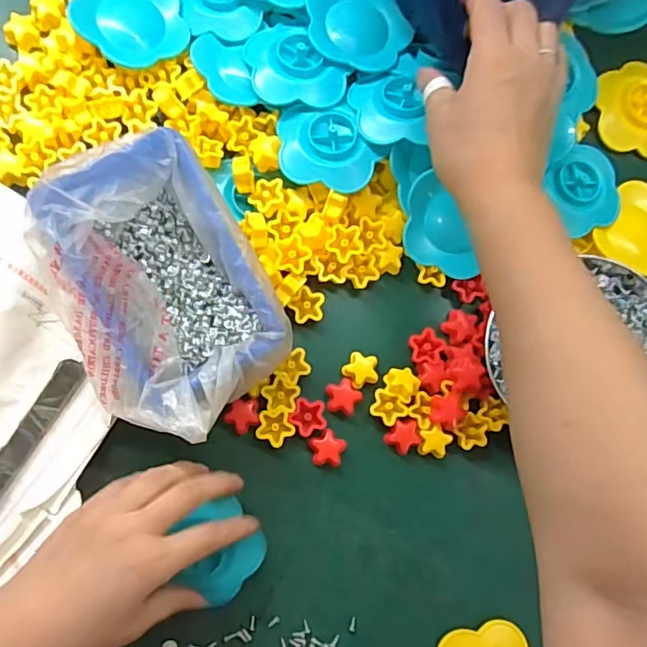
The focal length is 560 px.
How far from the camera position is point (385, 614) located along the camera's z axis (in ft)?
1.243

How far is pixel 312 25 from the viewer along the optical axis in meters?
0.422

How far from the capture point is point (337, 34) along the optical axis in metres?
0.428

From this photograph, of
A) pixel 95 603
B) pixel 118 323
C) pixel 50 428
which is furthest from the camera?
pixel 50 428

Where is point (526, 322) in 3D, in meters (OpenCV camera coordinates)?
(0.098, 0.001, 0.273)

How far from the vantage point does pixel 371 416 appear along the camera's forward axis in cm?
40.0

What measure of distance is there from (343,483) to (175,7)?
36.9cm

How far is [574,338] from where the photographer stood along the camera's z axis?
25.4 cm

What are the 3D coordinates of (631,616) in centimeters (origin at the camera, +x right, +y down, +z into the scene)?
(11.3, 10.8, 19.7)

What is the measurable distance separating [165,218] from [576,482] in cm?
28.3

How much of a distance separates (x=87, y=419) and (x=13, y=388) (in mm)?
53

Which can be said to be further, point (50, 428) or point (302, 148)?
point (302, 148)

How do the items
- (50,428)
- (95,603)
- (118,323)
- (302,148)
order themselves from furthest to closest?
1. (302,148)
2. (50,428)
3. (118,323)
4. (95,603)

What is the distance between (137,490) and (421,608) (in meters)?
0.219

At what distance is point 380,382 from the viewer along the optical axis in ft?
1.333

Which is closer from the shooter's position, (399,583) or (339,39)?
(399,583)

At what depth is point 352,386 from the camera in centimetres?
40.1

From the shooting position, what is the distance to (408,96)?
1.343 ft

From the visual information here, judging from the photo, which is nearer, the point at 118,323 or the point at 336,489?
the point at 118,323

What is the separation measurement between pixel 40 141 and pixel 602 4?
1.419ft

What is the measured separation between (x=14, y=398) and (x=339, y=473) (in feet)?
0.755

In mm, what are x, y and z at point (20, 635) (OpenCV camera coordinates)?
(-151, 156, 258)

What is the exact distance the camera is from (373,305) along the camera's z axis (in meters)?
0.424
